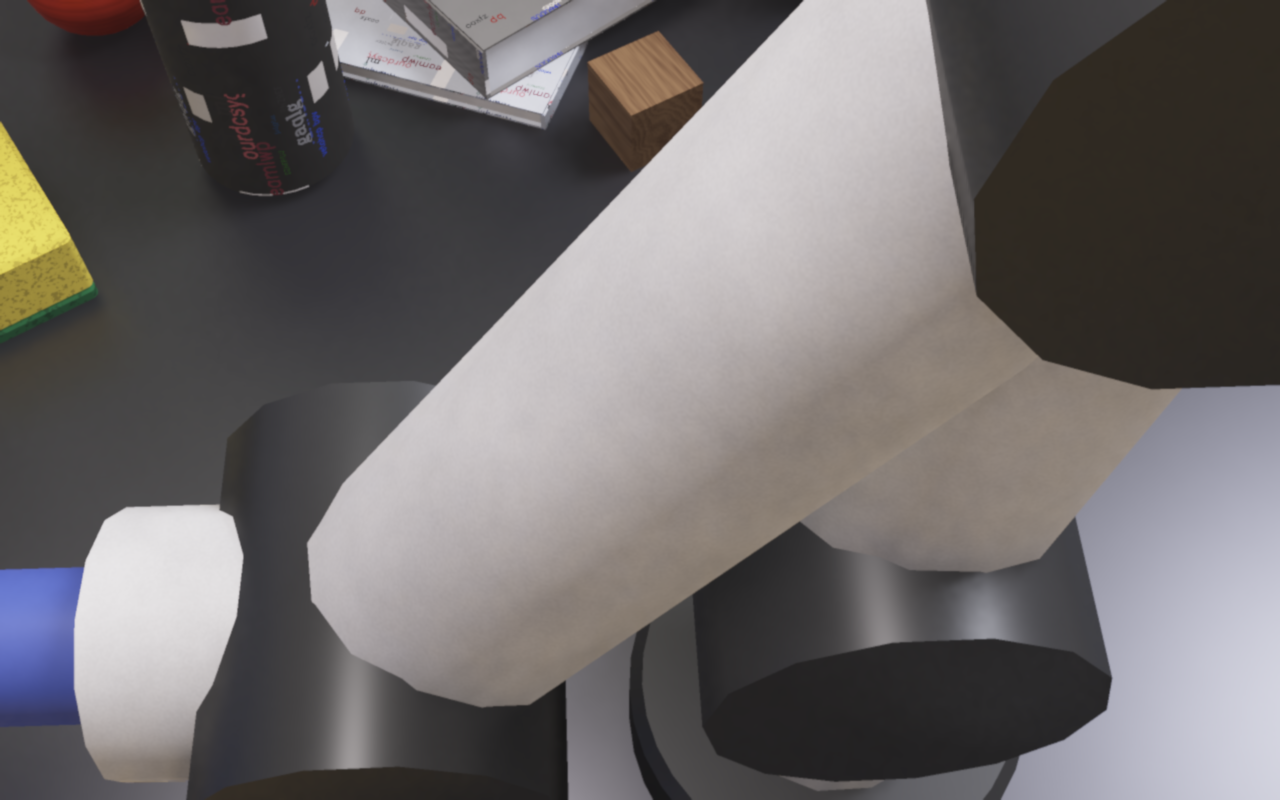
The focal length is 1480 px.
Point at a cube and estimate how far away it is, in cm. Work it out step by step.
Pixel: (642, 98)
Edge pixels: (597, 129), (683, 61)
Apparent size = √((683 - 597)² + (129 - 61)²) = 110 px
True size ≈ 4.7 cm
Depth = focal length · true size / apparent size = 1480 · 4.7 / 110 = 63.2 cm
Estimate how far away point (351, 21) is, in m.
0.646
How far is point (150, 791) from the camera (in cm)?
47.5
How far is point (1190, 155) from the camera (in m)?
0.178
